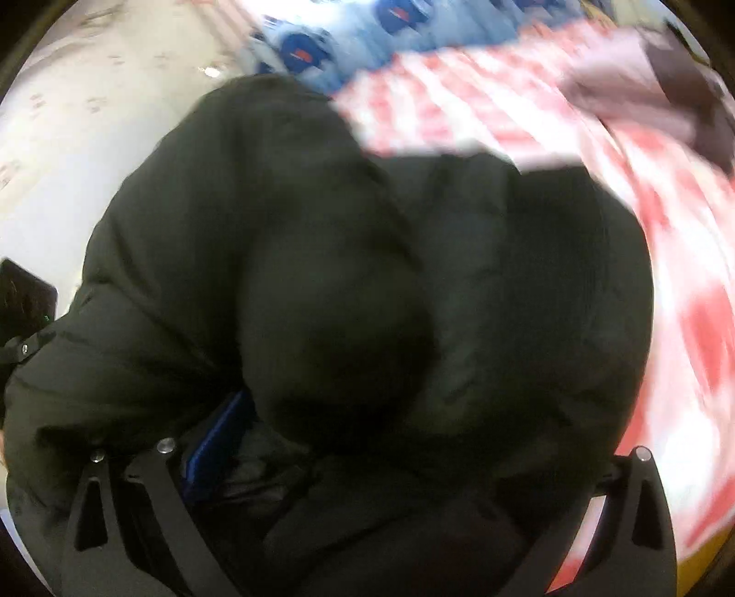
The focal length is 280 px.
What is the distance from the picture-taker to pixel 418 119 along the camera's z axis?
17.69 inches

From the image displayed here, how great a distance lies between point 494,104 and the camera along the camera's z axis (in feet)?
1.155

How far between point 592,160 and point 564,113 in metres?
0.138

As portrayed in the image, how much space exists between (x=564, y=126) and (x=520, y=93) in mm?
195

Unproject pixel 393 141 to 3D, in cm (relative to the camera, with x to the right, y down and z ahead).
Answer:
(4.1, -29.1, 43.6)

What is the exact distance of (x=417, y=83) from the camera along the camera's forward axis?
0.574 metres

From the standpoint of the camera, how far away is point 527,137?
25.8 centimetres

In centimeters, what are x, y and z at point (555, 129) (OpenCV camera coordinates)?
(22.3, -21.4, 23.4)

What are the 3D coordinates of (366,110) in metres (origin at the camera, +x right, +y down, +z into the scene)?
(-0.008, -0.517, 0.617)

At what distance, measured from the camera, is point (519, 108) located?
30.8 cm

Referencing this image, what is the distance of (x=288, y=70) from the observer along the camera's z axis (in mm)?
793

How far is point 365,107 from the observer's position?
63.2cm

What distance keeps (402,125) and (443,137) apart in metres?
0.168

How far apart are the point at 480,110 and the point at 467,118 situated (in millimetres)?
33

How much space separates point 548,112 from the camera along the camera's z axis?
0.262m

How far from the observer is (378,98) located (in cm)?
63.1
